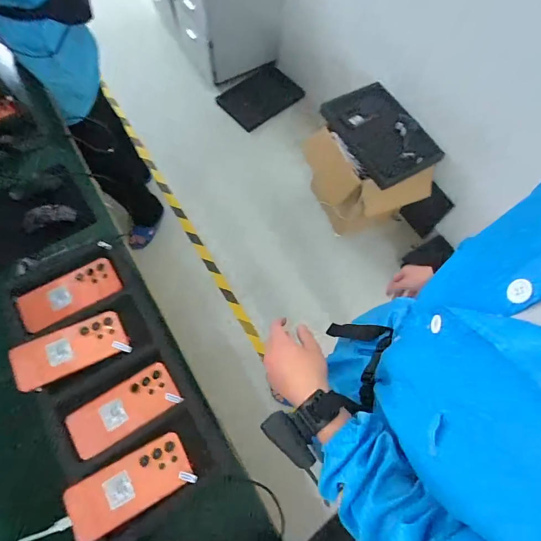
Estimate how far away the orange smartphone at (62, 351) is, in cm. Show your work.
Edge pixels: (12, 373), (123, 327)
True span across the line of sight ~ 20.8 cm
Span in pixels = sqrt((123 - 12)**2 + (373 - 327)**2) = 120 px
Focal length ~ 350 px
Depth = focal length * true span / span in pixels = 350 * 20.8 / 120 = 60.7 cm
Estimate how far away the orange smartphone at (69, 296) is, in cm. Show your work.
Edge pixels: (20, 318), (115, 271)
True span across the line of sight ~ 19.7 cm
Span in pixels = sqrt((115 - 20)**2 + (318 - 271)**2) = 106 px
Depth = focal length * true span / span in pixels = 350 * 19.7 / 106 = 65.0 cm
